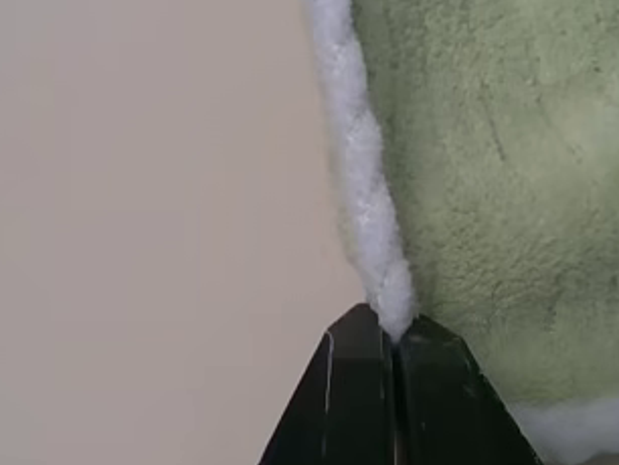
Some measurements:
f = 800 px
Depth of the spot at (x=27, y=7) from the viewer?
Estimated at 18.4 centimetres.
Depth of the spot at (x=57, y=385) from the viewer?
Estimated at 17.4 centimetres.
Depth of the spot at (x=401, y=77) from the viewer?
Estimated at 15.1 centimetres.
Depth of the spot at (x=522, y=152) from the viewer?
Estimated at 14.8 centimetres.
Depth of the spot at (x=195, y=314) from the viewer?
Estimated at 17.4 centimetres.
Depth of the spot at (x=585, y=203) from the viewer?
Estimated at 14.4 centimetres.
